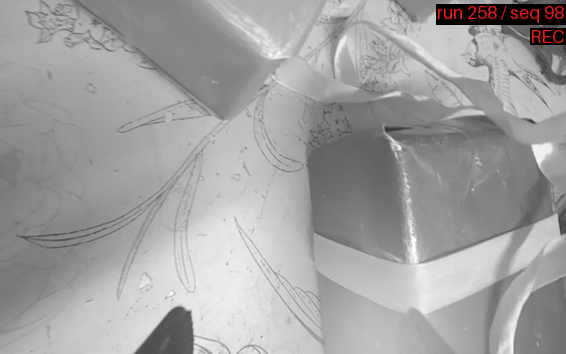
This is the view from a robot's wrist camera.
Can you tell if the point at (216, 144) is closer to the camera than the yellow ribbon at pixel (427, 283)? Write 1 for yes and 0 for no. 0
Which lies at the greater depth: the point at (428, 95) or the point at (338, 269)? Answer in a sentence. I think the point at (428, 95).
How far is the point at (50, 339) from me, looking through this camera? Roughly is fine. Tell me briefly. Looks like 164 millimeters.
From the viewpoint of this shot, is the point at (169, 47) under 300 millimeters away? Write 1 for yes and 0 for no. 1
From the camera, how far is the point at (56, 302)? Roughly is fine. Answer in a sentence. That's 164 millimeters.
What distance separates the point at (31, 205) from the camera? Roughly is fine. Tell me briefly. Somewhere near 159 millimeters.
